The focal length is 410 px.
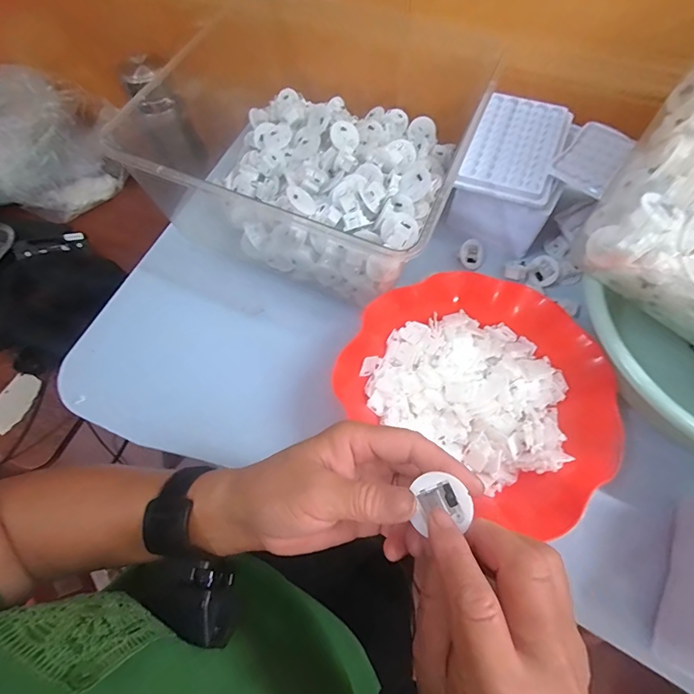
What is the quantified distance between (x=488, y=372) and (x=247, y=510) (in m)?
0.25

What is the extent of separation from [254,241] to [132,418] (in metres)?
0.22

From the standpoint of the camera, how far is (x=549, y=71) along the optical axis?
43.8 cm

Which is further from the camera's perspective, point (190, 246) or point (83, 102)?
point (83, 102)

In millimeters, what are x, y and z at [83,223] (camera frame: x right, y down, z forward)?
(-466, -219, 706)

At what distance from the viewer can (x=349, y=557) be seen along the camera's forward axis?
50.7cm

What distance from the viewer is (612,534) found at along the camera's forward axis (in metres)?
0.36

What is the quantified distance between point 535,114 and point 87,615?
22.22 inches

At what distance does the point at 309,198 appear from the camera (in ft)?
1.26

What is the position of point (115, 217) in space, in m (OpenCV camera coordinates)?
(-0.424, -0.237, 0.733)

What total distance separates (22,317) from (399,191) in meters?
0.55

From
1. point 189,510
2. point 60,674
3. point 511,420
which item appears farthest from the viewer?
point 511,420

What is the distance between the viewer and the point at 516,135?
0.43 meters

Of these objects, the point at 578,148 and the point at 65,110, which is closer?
the point at 578,148

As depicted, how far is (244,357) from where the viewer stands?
0.44 m

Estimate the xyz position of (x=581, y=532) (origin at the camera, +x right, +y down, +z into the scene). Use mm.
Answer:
(210, 166, 374)

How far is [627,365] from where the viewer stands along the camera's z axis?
328 millimetres

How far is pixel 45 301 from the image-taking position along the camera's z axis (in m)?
0.56

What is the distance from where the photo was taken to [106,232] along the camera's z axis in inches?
28.37

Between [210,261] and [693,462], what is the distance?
506 millimetres

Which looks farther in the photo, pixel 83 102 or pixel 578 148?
pixel 83 102

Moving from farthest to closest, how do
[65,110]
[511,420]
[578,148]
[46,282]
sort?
[65,110] > [46,282] > [578,148] > [511,420]

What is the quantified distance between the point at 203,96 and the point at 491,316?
0.52m
